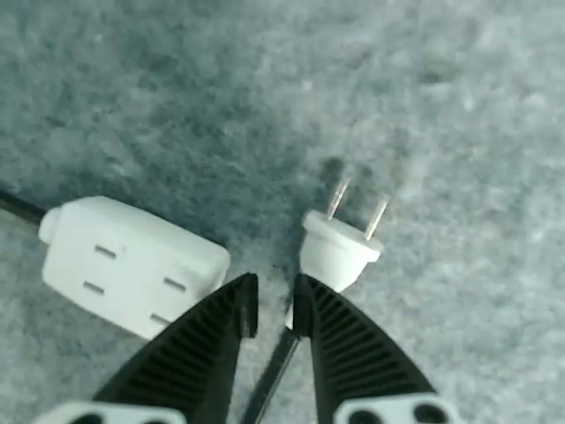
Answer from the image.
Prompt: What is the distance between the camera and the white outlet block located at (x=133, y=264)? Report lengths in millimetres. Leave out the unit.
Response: 111

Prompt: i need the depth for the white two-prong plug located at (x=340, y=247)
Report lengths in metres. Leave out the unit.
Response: 0.115

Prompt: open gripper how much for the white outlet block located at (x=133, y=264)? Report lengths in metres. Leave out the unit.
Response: 0.032

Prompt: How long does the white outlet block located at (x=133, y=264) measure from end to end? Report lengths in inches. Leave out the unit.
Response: 2.0

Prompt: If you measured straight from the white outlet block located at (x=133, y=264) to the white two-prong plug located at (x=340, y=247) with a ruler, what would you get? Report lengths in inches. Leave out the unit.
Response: 2.3

